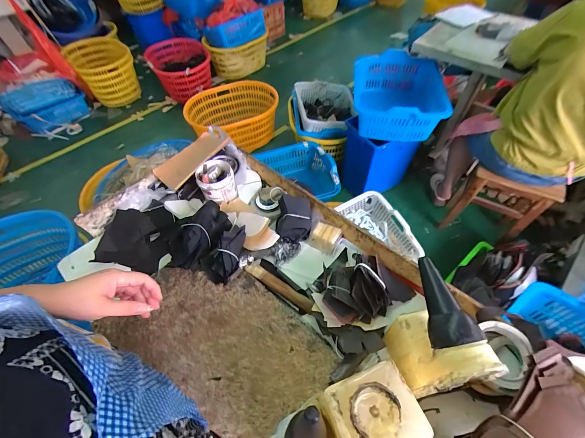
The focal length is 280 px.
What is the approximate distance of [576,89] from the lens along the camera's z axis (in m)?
0.812

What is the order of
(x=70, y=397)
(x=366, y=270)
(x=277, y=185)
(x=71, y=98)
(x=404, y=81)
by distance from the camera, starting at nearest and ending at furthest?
(x=70, y=397)
(x=366, y=270)
(x=277, y=185)
(x=404, y=81)
(x=71, y=98)

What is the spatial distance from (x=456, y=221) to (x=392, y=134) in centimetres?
69.4

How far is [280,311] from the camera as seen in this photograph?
1.878 feet

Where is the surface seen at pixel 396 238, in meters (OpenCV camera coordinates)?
(0.421, 0.080, 1.129)

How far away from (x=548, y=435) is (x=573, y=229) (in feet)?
4.913

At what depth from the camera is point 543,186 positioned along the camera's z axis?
1.074 metres

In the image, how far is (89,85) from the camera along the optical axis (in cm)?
225.2

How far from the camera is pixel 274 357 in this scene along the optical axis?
0.524m

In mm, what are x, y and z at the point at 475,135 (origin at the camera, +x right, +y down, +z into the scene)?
(770, -351, 1167)

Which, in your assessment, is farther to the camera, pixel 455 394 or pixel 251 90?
pixel 251 90

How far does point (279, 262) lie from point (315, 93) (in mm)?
1462

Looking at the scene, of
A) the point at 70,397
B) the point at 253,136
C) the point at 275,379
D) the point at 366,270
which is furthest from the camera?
the point at 253,136

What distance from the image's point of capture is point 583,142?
89.6 centimetres

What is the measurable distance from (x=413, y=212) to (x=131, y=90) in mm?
2477

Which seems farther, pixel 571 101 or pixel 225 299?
pixel 571 101

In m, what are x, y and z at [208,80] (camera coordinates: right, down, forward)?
(-0.747, -1.235, 2.467)

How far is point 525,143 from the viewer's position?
976mm

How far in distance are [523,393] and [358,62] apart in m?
1.515

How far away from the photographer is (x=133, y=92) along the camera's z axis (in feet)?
7.896

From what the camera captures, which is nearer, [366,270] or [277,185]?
[366,270]

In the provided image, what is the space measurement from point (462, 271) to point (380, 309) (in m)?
0.934

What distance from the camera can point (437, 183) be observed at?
162.5 cm
